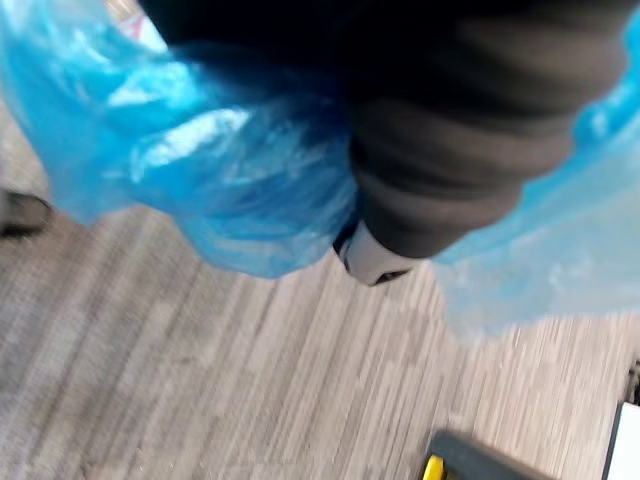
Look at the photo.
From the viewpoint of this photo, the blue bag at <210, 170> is 9.2 centimetres away.
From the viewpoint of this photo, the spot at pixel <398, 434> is 100.3 centimetres away.
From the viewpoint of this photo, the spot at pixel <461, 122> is 6.8 centimetres away.
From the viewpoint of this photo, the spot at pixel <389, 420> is 97.3 centimetres away.
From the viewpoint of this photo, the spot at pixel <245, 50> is 8.2 centimetres away.
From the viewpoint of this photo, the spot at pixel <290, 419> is 75.7 centimetres away.
